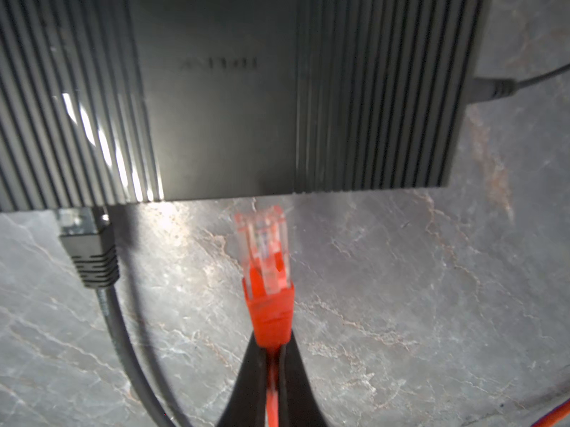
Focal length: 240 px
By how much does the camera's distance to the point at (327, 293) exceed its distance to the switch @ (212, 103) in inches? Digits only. 2.6
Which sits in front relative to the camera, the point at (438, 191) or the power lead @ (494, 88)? power lead @ (494, 88)
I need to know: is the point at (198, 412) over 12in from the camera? no
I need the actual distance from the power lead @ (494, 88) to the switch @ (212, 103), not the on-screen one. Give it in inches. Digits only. 3.6
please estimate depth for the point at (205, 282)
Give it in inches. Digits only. 4.3
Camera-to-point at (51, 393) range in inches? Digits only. 4.7
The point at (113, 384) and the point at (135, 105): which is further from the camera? point at (113, 384)
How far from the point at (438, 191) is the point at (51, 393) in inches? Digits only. 8.4
